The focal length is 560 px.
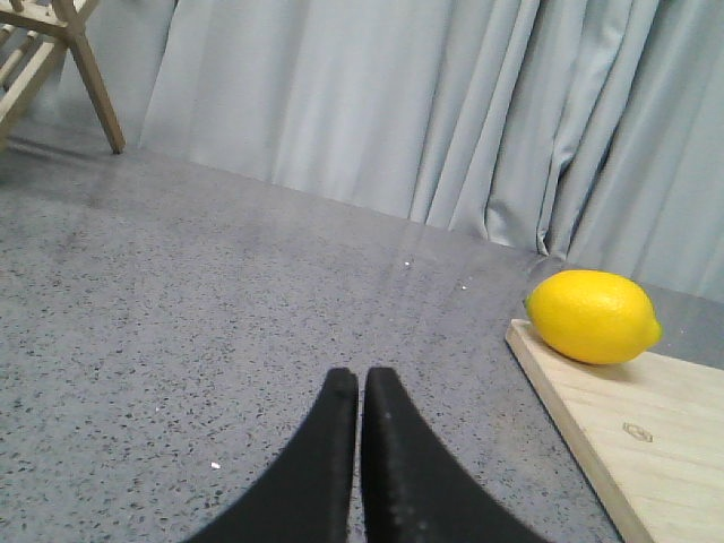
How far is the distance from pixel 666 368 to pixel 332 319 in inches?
10.65

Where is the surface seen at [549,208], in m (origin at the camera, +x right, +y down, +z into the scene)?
(0.258, -0.055, 0.773)

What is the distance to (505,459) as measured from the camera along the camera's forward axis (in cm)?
30.2

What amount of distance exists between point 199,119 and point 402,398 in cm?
71.5

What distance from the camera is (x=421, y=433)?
8.7 cm

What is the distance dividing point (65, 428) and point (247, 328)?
0.446 ft

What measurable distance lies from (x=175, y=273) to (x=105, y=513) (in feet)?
0.754

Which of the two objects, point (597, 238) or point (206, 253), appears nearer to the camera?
point (206, 253)

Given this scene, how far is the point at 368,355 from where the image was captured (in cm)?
37.2

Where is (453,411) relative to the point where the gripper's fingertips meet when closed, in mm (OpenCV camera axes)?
(55, 64, 218)

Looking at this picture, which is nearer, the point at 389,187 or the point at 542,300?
the point at 542,300

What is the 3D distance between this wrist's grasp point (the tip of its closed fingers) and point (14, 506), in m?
0.157

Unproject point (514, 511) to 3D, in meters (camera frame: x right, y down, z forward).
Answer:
(0.071, 0.124, 0.265)

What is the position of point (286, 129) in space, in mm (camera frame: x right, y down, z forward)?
(-105, -165, 772)

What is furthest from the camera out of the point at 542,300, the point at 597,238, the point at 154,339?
the point at 597,238

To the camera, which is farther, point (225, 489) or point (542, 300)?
point (542, 300)

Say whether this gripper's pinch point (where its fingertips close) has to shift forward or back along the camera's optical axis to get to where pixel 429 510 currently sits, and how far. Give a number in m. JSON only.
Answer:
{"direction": "back", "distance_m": 0.049}

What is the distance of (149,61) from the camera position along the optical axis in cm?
72.7

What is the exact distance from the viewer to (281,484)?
0.235 ft

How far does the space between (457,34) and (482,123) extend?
12.1cm

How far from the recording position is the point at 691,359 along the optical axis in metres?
0.548

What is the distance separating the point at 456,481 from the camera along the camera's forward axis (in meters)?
0.075

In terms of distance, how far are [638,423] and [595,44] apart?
0.532 m

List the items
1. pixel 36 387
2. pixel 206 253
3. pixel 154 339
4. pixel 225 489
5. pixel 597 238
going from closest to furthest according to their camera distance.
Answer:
pixel 225 489 → pixel 36 387 → pixel 154 339 → pixel 206 253 → pixel 597 238

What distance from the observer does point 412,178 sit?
30.57 inches

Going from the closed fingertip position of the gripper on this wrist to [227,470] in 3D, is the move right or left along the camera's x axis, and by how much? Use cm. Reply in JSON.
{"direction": "left", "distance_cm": 5.7}

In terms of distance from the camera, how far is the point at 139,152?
73.9 cm
